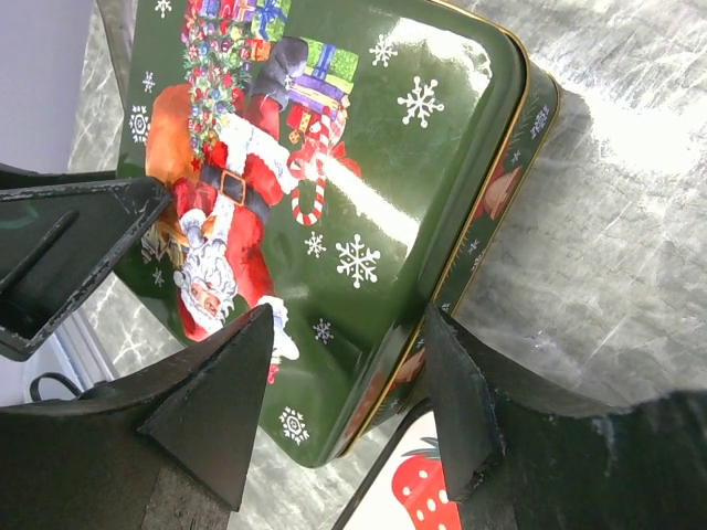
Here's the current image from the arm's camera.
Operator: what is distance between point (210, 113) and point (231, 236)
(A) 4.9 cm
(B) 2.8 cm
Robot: A
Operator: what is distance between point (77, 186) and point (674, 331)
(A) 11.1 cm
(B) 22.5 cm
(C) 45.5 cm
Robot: B
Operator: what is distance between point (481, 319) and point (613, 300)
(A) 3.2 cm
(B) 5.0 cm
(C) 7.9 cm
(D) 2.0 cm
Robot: B
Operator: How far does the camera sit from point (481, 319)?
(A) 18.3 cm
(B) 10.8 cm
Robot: A
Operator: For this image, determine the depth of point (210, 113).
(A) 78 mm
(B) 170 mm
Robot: B
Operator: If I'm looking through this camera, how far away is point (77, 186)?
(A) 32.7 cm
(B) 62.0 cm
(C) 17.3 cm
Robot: C
